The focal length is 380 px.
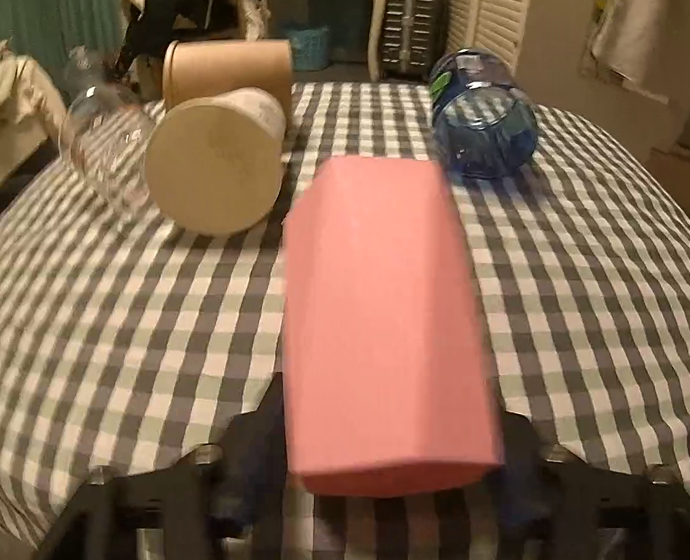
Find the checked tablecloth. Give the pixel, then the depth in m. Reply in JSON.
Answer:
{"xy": [84, 307], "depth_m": 0.158}

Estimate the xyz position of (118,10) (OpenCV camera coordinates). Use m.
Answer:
(-1.832, -2.083, 1.992)

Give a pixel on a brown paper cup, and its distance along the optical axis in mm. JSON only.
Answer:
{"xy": [225, 63], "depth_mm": 218}

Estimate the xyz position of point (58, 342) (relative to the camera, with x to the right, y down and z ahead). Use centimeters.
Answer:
(-13.9, 2.9, 14.3)

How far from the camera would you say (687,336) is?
136 millimetres

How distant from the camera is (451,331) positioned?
0.267ft

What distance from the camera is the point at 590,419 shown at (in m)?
0.115

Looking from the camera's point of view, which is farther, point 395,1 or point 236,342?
point 395,1

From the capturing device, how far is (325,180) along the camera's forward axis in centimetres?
11.3

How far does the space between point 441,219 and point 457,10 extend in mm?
2164

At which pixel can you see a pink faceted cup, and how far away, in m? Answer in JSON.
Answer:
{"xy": [380, 324], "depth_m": 0.082}

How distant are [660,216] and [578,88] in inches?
38.61

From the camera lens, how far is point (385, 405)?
0.236ft

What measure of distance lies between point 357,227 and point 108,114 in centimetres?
20.7

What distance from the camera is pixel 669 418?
10.8 centimetres

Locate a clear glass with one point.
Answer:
(103, 141)

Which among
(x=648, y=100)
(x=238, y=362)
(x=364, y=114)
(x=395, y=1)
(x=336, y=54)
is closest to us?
(x=238, y=362)

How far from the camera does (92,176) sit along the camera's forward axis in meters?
0.190

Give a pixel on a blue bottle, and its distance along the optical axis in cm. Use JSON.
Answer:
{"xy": [483, 119], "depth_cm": 20.2}

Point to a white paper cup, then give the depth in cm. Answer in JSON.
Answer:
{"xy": [217, 159], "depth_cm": 16.6}

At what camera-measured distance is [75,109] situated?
19.2 cm

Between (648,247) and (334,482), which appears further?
(648,247)

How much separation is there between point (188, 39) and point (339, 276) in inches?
67.51
